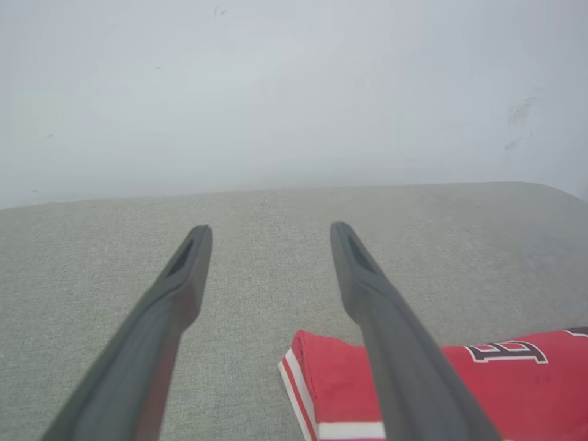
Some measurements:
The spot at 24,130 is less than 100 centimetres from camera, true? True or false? True
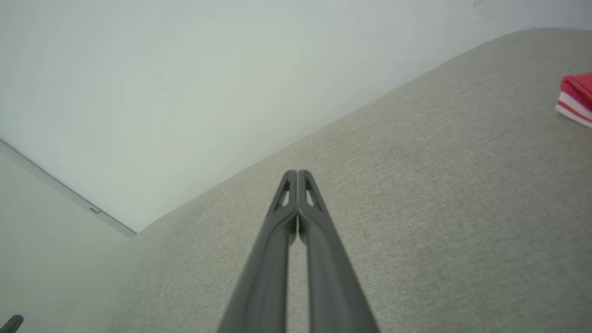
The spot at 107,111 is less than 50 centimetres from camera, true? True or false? False
